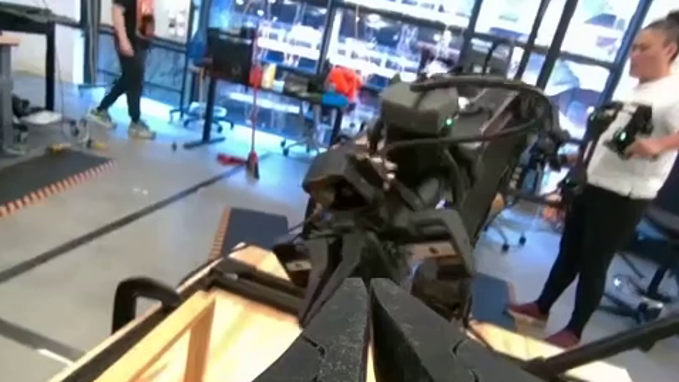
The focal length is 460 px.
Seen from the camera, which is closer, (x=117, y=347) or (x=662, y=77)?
(x=117, y=347)

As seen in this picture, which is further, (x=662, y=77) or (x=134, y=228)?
(x=134, y=228)

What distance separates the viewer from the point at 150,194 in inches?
136.10

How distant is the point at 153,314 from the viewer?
0.639 meters

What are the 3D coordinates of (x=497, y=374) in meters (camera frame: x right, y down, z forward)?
(0.021, 0.025, 0.061)

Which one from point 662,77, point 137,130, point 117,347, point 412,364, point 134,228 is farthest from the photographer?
point 137,130

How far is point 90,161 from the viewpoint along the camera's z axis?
3878 mm

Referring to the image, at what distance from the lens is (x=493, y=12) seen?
14.768 feet

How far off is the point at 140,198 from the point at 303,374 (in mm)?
3578

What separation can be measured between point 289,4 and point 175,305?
4.452m

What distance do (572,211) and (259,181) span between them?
2.727m

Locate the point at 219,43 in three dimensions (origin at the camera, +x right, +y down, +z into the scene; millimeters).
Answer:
(-1184, -1448, 4598)

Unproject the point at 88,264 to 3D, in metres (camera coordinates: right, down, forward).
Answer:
(-1.319, 0.386, 2.354)

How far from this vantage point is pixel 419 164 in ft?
1.286

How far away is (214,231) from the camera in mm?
3060

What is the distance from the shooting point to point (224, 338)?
2.136 feet

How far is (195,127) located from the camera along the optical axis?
5185mm

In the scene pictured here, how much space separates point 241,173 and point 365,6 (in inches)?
79.00

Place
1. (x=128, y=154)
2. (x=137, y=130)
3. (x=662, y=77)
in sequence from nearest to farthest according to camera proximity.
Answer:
(x=662, y=77)
(x=128, y=154)
(x=137, y=130)

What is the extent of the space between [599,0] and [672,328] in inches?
178.28

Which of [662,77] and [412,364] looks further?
[662,77]

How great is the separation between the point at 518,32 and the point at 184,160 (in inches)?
134.74

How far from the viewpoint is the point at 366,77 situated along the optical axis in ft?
15.307
